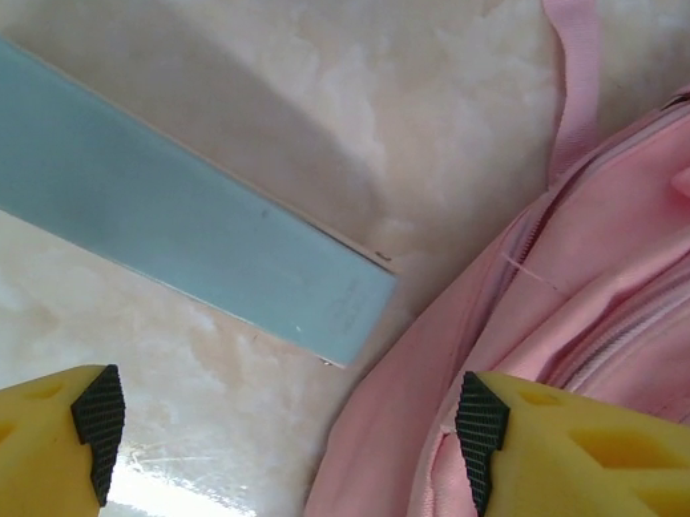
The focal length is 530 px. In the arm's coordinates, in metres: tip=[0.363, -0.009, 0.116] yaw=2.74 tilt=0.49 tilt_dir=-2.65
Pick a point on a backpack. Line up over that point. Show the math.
Backpack: pixel (616, 281)
Going straight down, the gripper lands at: (234, 319)
Offset right in the picture ≈ 0.126 m
Offset up in the picture ≈ 0.003 m
Picture right, in the arm's axes = (cos(yaw), sin(yaw)) = (cos(2.74), sin(2.74)) = (-0.920, 0.391)
Picture up, in the arm's axes = (-sin(yaw), cos(yaw)) = (-0.391, -0.920)
Move = offset right * picture right + offset up * picture up = 0.126 * (-0.920, 0.391) + 0.003 * (-0.391, -0.920) = (-0.117, 0.047) m
Goal = tip + move = (0.363, -0.009) + (-0.117, 0.047) = (0.246, 0.038) m
Length of the move = sqrt((-0.117)^2 + 0.047^2) = 0.126 m
Already lined up (within 0.02 m)? 0.126 >= 0.02, so no
